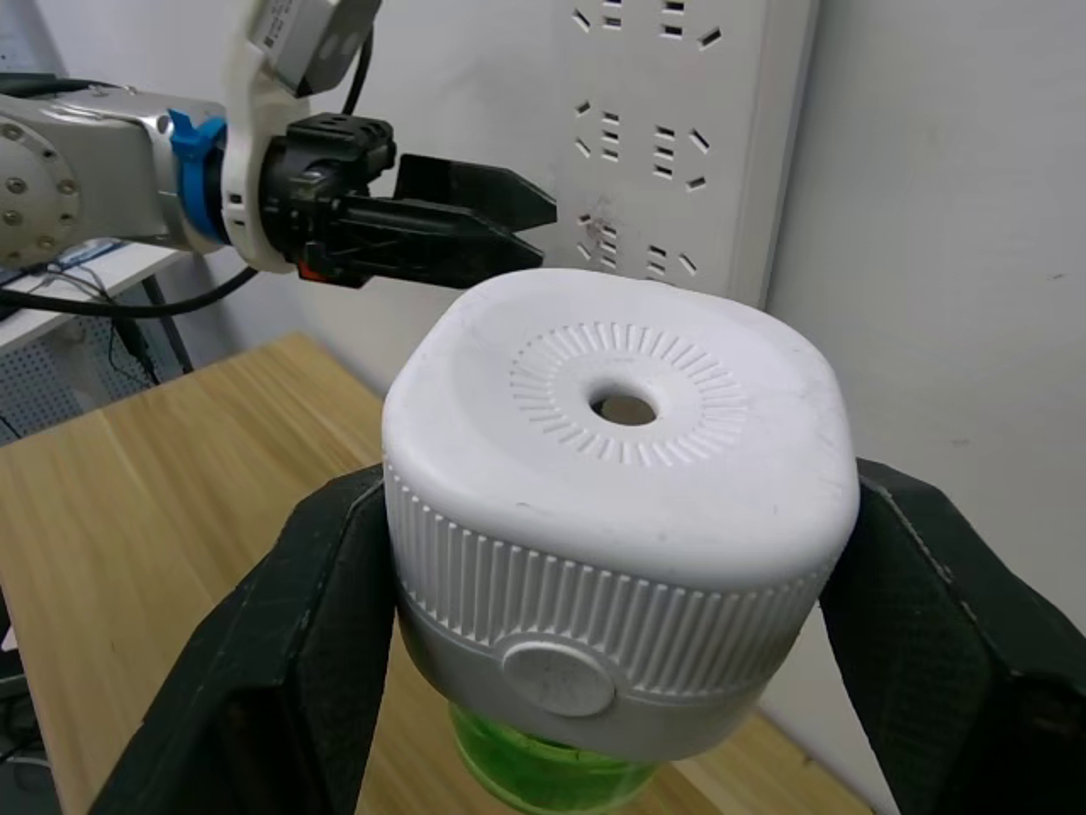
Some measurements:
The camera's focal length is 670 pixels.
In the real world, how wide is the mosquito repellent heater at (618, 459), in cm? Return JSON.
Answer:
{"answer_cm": 5.4}
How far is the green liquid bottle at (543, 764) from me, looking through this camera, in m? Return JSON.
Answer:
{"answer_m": 0.092}
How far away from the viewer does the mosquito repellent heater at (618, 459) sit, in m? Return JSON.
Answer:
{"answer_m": 0.073}
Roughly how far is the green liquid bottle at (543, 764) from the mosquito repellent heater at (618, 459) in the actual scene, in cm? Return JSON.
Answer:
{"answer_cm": 4.8}
